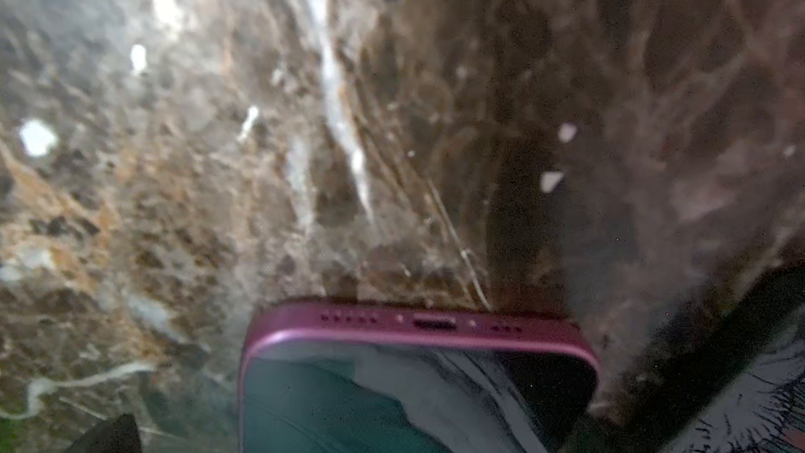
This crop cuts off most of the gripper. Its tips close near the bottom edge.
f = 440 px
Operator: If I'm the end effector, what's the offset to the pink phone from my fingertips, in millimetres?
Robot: The move is 12 mm right, 7 mm up and 1 mm forward.
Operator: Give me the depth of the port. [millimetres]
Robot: 86 mm or so.
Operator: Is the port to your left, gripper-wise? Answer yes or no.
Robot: no
